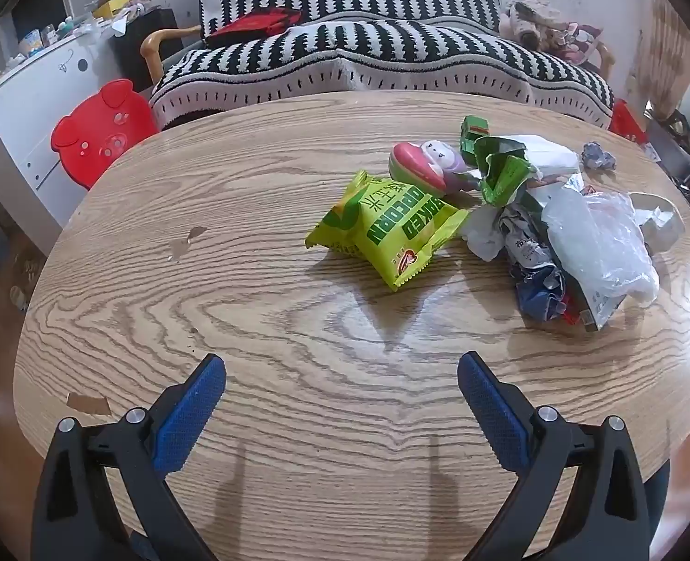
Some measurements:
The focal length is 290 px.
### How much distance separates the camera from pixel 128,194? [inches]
11.1in.

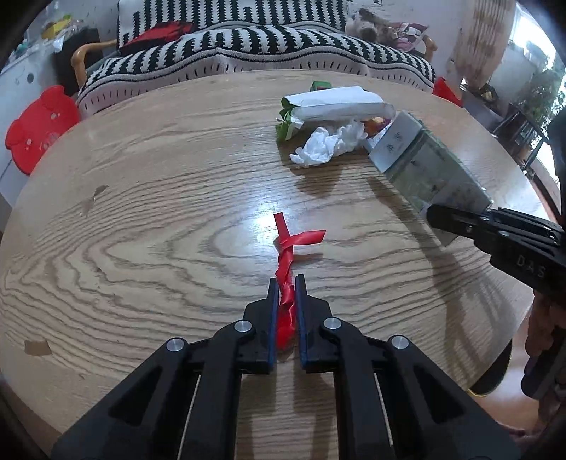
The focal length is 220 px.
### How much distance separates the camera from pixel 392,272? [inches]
5.6in.

